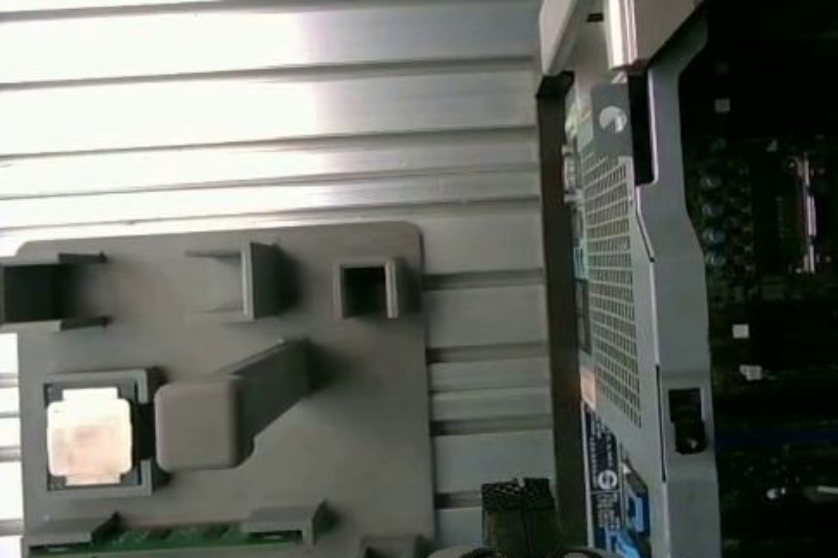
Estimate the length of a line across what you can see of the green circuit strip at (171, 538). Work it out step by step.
True size ≈ 13.3 cm
Endpoints: (34, 546), (298, 532)
Apparent size = sqrt((298 - 34)^2 + (546 - 532)^2) = 264 px
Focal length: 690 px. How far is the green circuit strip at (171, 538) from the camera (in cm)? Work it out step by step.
Depth = focal length * true size / apparent size = 690 * 13.3 / 264 = 34.8 cm
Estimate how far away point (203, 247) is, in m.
0.370
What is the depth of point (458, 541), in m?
0.371
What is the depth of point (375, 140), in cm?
37.9
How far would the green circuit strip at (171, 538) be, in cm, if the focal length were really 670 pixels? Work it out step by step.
Depth = focal length * true size / apparent size = 670 * 13.3 / 264 = 33.8 cm
